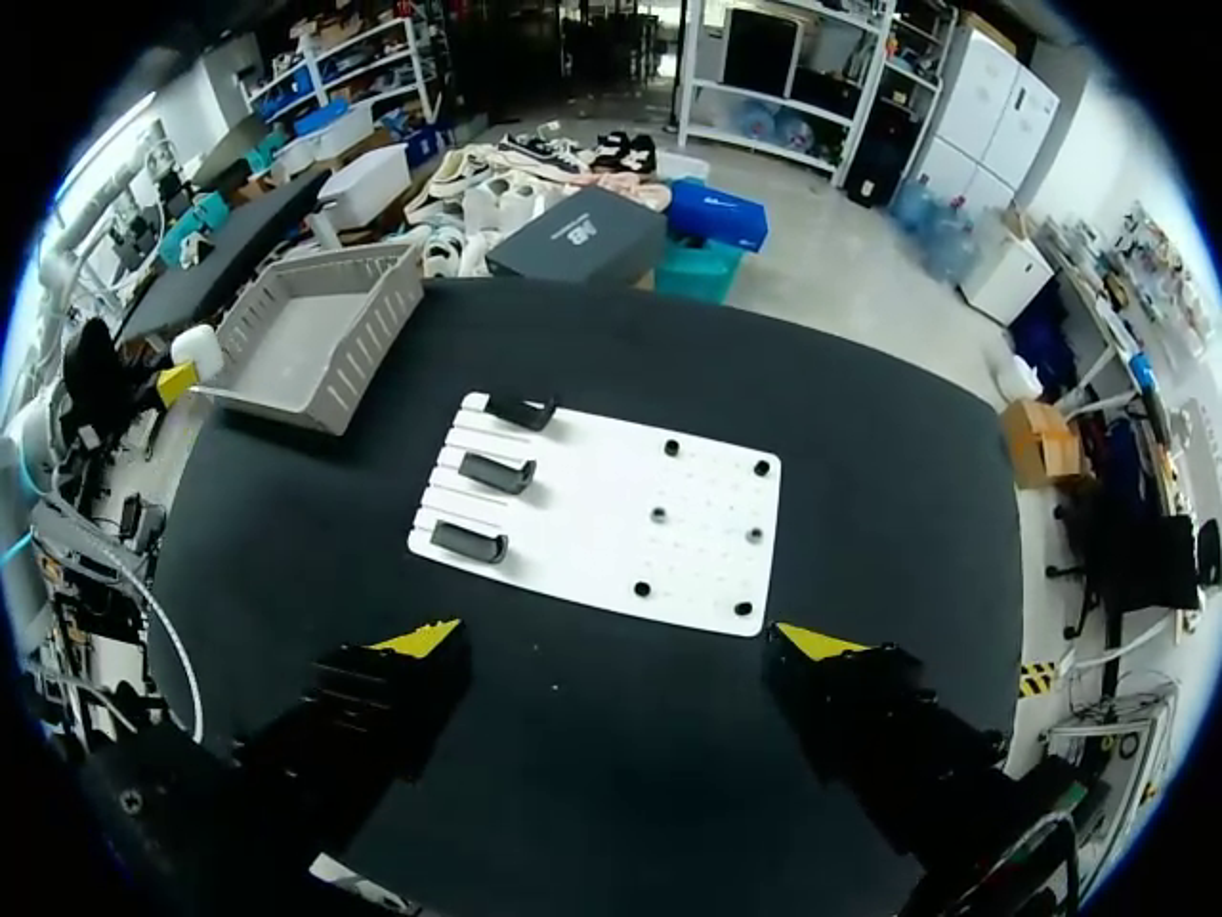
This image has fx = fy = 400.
Q1. Can you estimate how wide the white board near [587, 539] actually is?
A1. Best guess: 157mm.

Q2. If you measured straight from the basket near [308, 335] to the white board near [587, 539] with a ruler, what would you get?
A2. Around 500mm, point to point.

Q3. What depth would a depth sensor at the camera report for the basket near [308, 335]?
A3. Around 420mm.

Q4. what is distance of the white board near [587, 539] to the camera
A4. The white board near [587, 539] sits about 312mm away.

